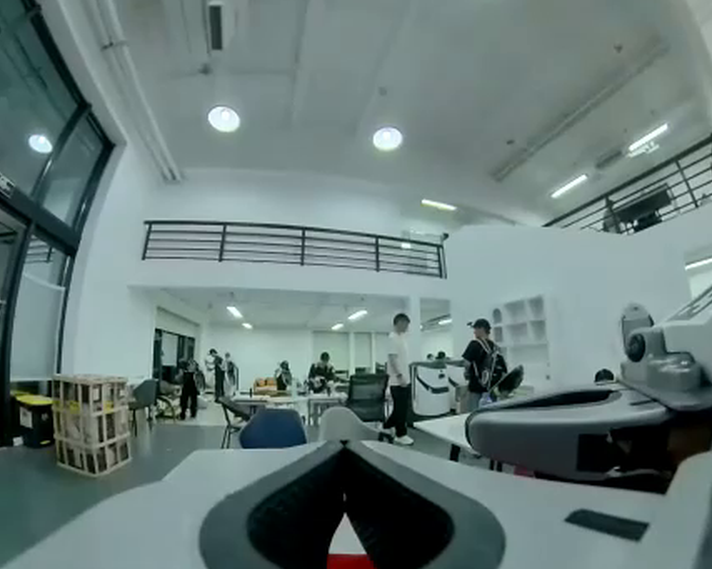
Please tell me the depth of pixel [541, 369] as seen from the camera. 280.5 cm
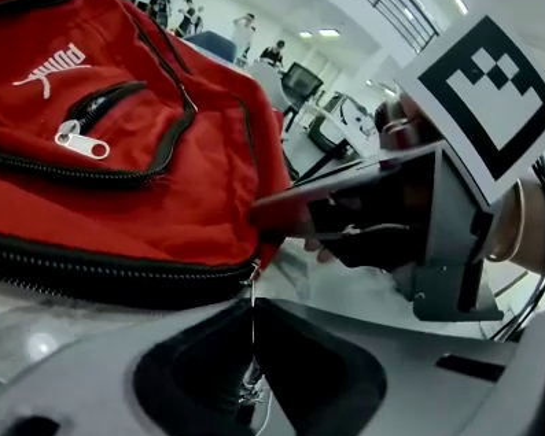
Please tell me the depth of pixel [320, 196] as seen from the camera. 11.4 cm
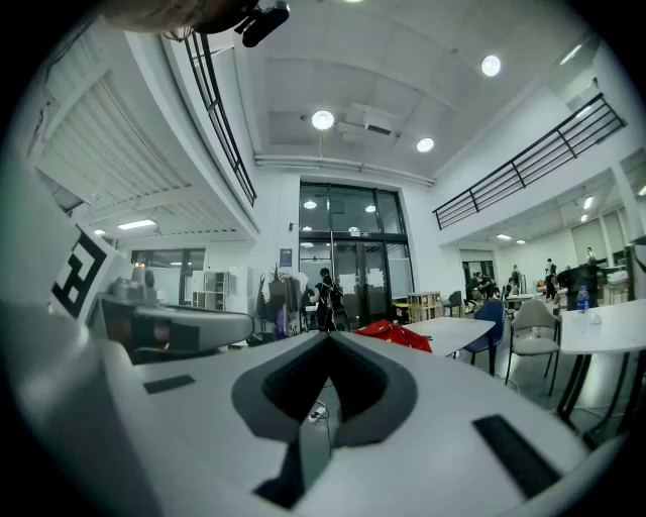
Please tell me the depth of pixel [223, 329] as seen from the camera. 9.7 cm
